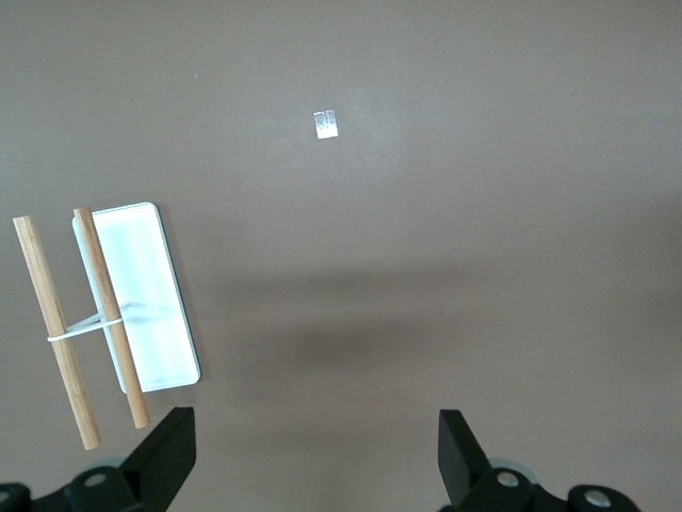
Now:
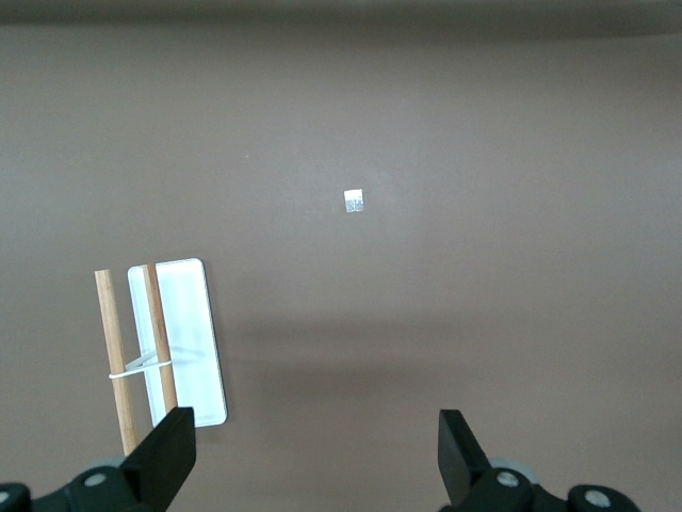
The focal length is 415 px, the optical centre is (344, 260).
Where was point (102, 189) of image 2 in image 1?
[29, 125]
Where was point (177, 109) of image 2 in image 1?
[106, 20]
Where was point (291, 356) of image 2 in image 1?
[265, 307]
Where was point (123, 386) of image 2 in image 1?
[65, 349]
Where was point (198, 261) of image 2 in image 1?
[151, 205]
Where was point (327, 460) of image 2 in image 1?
[313, 415]
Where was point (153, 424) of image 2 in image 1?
[121, 386]
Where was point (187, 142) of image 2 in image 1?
[122, 62]
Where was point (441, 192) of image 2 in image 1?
[428, 109]
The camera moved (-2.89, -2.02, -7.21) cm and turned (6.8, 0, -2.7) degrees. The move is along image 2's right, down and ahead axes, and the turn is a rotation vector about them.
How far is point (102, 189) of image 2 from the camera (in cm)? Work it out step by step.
Match in image 1: (29, 125)
Lens distortion: small
Corrected for the turn = (29, 125) rotated by (-6.8, 0, 2.7) degrees = (45, 164)
Shift in x = 45 - 102 = -57 px
Pixels from centre = 45 - 344 = -299 px
Depth = (focal length * move right - pixels from centre * move ahead) / shift = (415 * (-2.89) - (-299) * (-7.21)) / (-57) = (-1199.35 - 2155.79) / (-57) = -3355.14 / (-57) = 58.9 cm
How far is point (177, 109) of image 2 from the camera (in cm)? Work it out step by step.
Match in image 1: (106, 20)
Lens distortion: small
Corrected for the turn = (106, 20) rotated by (-6.8, 0, 2.7) degrees = (130, 72)
Shift in x = 130 - 177 = -47 px
Pixels from centre = 130 - 344 = -214 px
Depth = (focal length * move right - pixels from centre * move ahead) / shift = (415 * (-2.89) - (-214) * (-7.21)) / (-47) = (-1199.35 - 1542.94) / (-47) = -2742.29 / (-47) = 58.3 cm
